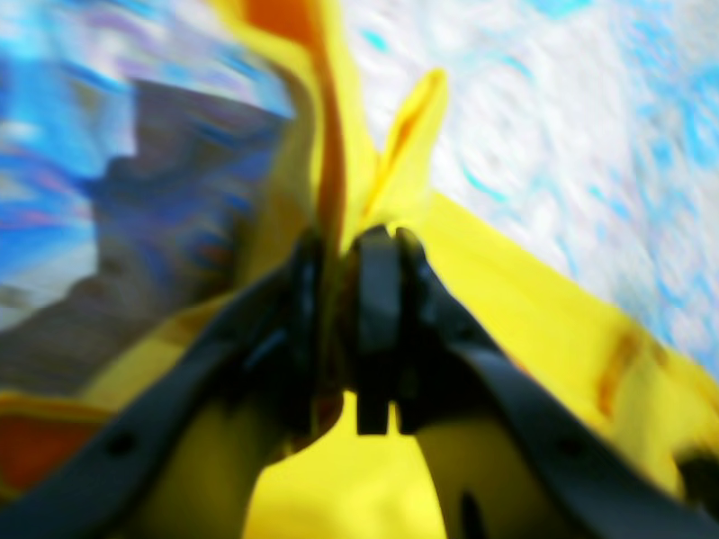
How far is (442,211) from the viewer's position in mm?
284

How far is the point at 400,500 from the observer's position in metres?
0.254

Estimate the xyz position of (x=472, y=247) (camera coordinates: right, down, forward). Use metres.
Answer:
(0.067, -0.013, 0.293)

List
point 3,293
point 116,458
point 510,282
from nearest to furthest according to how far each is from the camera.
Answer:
1. point 116,458
2. point 3,293
3. point 510,282

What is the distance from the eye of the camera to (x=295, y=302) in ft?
0.315

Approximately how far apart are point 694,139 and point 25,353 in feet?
1.669

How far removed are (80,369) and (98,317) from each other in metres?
0.021

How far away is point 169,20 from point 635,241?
0.359 meters

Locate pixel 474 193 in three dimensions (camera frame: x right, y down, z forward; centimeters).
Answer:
(6.9, -4.5, 29.7)

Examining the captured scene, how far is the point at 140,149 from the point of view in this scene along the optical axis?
7.79 inches

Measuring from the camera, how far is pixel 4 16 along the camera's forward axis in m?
0.174

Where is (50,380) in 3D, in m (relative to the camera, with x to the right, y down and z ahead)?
(-0.117, 0.042, 0.182)

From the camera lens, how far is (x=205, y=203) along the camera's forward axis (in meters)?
0.212

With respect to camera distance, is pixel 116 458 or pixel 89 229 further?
pixel 89 229

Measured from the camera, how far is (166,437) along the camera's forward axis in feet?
0.205

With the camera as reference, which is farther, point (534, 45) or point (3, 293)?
point (534, 45)

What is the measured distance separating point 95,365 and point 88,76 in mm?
112

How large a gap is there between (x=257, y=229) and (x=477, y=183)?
0.469ft

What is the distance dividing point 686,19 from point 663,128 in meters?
0.095

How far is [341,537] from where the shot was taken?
241 mm

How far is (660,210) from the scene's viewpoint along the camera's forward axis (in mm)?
408

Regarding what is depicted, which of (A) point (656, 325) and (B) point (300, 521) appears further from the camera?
(A) point (656, 325)

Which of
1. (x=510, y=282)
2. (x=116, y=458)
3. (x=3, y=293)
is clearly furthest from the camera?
(x=510, y=282)
